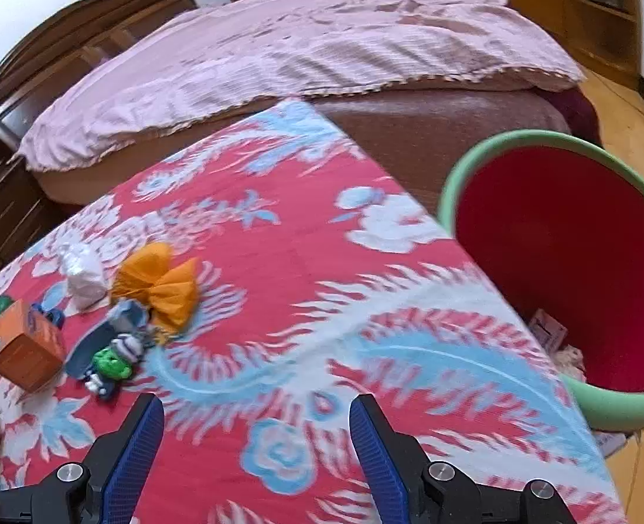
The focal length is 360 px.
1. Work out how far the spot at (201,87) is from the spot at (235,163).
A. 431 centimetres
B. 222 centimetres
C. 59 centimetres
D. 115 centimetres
C. 59 centimetres
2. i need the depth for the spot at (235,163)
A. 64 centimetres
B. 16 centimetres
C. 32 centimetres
C. 32 centimetres
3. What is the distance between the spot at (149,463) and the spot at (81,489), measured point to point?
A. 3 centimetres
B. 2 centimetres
A. 3 centimetres
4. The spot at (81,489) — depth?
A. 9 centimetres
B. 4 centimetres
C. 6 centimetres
C. 6 centimetres
